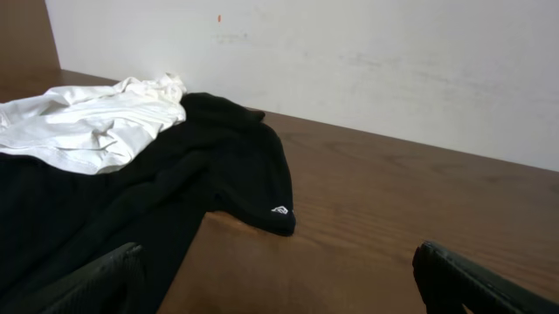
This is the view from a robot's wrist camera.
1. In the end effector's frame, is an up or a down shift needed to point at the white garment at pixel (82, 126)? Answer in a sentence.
It's down in the gripper's frame.
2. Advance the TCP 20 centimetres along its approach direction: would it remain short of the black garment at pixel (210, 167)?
yes
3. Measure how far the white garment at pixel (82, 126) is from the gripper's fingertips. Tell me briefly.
About 38.1 centimetres straight-line.
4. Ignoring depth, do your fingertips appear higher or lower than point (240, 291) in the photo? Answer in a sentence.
In the photo, the fingertips appear higher than point (240, 291).
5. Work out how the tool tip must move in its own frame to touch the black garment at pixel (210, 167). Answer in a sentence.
Shift 9.2 centimetres to the left, 10.3 centimetres down and 25.8 centimetres forward.
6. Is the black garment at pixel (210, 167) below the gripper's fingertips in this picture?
No.
